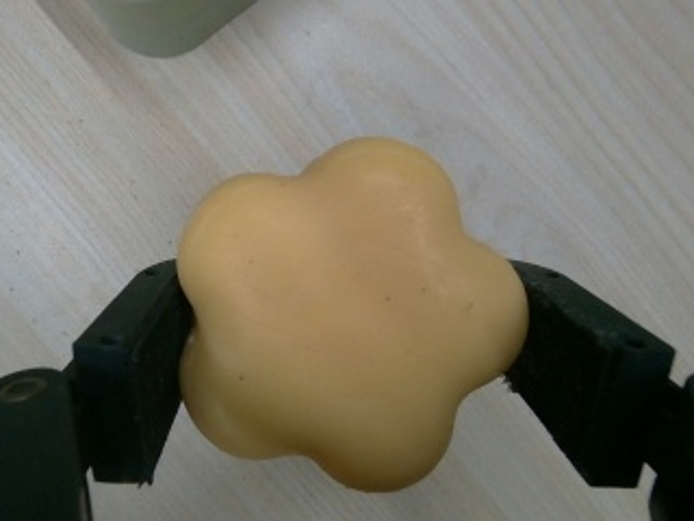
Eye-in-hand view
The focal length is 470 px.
Is it the spot at (16,209) or the lobed yellow soap seen at (350,311) that's farther from the camera?
=> spot at (16,209)
Could you estimate how far the spot at (393,437) is from the camera, in cm? Digits only.
=> 7.3
From the camera's point of view, which is nearer: the spot at (541,46) or the spot at (44,44)?
=> spot at (44,44)
Please tell me the depth of the spot at (393,335) as seen from the camera. Give it in cm. Digits only.
=> 7.5
Give me the depth of the spot at (306,105). Give it in cm. Digits only.
=> 16.1
Tell me the distance between the camera and the spot at (9,324). Give it in cm. Digits only.
=> 14.5
For the log: distance between the spot at (16,209) and the spot at (393,335), in cm? Digits only.
=> 13.9
